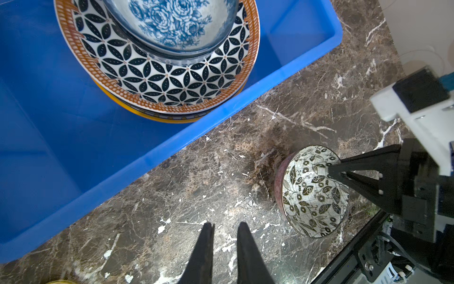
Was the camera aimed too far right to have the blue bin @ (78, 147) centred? yes
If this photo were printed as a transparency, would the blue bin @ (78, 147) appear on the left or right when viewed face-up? left
